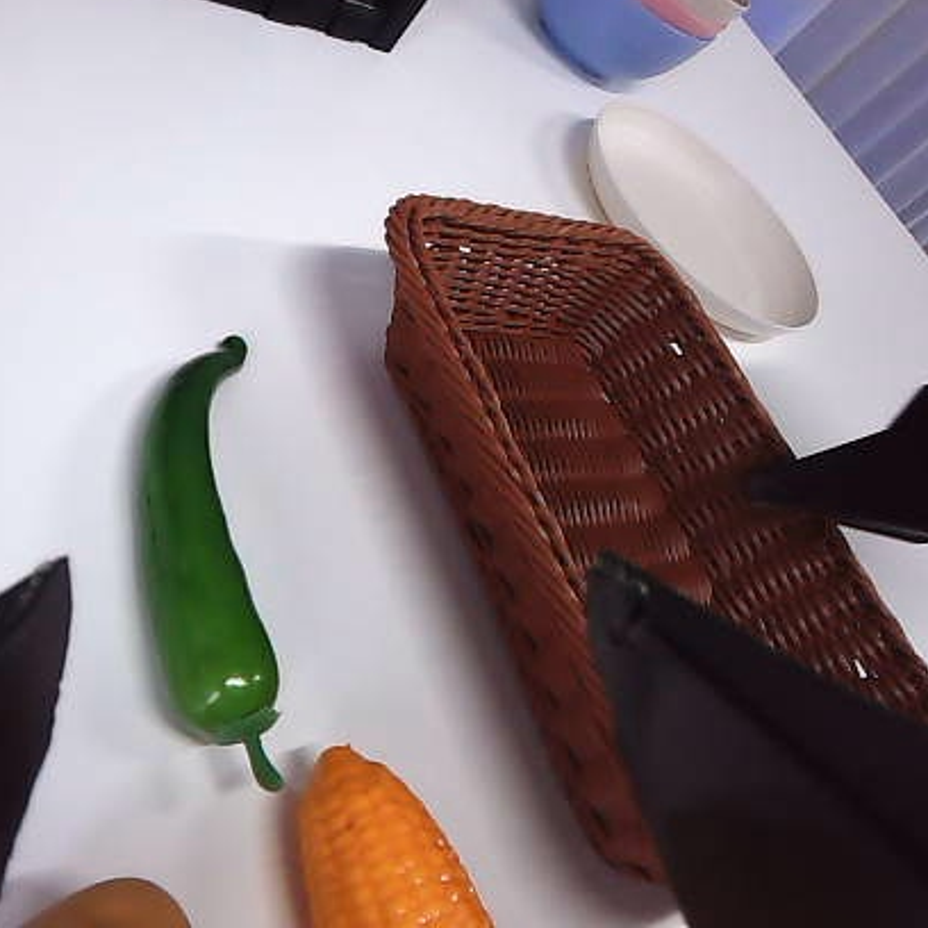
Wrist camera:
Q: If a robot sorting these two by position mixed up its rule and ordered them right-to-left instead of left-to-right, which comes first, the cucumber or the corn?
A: the corn
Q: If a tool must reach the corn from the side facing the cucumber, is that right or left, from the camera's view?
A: left
